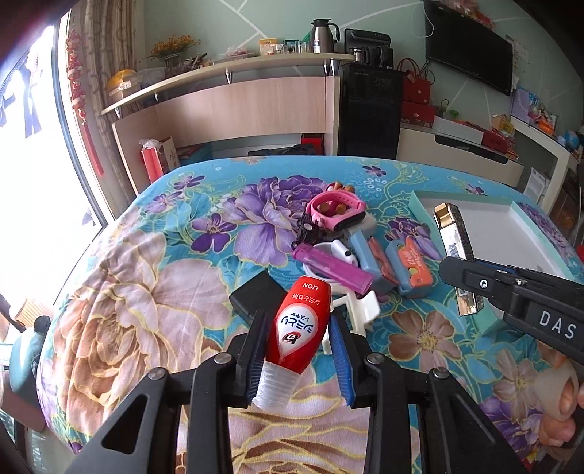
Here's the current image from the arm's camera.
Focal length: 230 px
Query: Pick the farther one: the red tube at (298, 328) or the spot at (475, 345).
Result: It would be the spot at (475, 345).
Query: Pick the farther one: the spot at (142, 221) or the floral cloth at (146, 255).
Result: It would be the spot at (142, 221).
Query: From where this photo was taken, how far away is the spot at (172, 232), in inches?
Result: 10.6 inches or so.
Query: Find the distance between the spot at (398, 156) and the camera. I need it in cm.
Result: That's 122.8 centimeters.
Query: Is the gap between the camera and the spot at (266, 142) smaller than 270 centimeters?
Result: Yep.
